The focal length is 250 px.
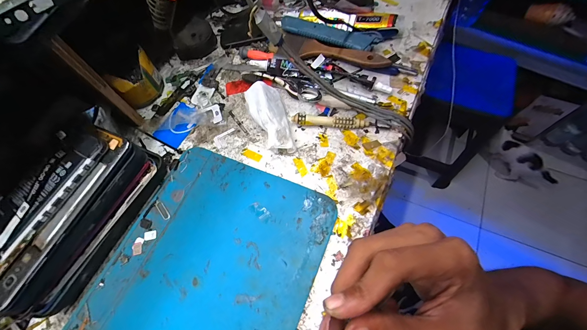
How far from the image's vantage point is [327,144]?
30.2 cm

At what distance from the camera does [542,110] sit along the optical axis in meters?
0.976

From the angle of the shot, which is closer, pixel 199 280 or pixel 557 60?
pixel 199 280

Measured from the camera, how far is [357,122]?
30.1 centimetres

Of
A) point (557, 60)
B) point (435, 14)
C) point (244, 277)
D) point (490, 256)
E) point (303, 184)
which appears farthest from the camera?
point (490, 256)

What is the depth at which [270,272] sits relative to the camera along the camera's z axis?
24.5cm

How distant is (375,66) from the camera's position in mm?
333

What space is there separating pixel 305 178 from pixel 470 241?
3.718 feet

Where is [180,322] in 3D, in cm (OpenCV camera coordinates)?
(-10.5, 14.6, 23.2)

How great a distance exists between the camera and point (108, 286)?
0.817 feet

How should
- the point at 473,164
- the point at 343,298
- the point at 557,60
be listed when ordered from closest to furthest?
the point at 343,298 < the point at 557,60 < the point at 473,164

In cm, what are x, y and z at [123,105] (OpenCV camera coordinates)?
(-20.4, -7.2, 30.1)

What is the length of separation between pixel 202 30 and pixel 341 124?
0.256 meters

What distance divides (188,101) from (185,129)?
0.045 metres

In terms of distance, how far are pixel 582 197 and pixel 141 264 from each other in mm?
1593

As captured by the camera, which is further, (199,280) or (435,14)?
(435,14)

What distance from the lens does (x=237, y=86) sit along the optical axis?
0.352 m

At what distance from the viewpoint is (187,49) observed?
14.22 inches

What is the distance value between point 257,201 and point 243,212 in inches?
0.72

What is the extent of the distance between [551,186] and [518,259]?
0.361 m

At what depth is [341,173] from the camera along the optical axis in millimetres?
284

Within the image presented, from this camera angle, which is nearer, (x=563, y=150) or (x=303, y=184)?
(x=303, y=184)

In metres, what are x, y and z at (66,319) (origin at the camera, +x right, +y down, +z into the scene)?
(-0.220, 0.149, 0.242)
